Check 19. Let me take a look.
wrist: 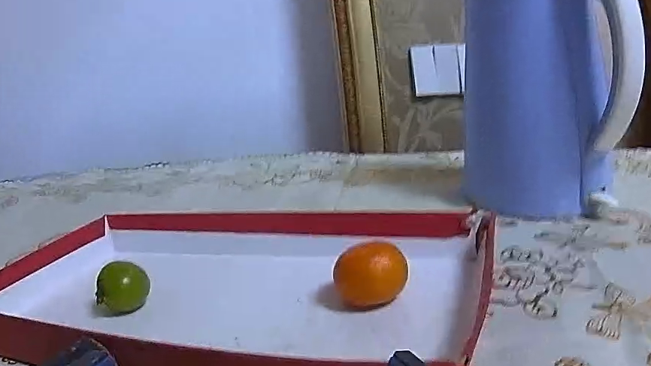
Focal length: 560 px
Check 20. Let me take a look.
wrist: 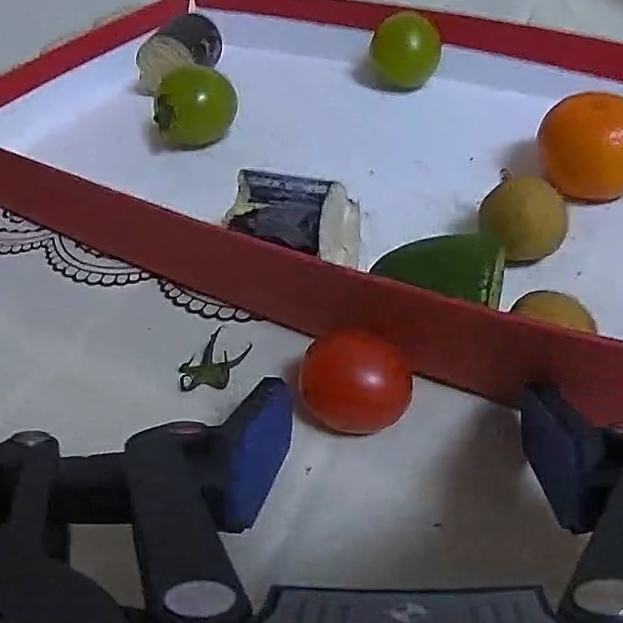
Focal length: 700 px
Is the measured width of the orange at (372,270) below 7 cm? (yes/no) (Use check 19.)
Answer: yes
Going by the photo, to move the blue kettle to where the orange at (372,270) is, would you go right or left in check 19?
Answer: left
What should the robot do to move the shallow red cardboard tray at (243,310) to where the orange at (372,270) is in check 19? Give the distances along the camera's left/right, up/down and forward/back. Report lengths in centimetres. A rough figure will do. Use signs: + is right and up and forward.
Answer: [7, 3, -3]
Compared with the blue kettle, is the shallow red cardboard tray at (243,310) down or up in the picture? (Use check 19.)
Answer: down
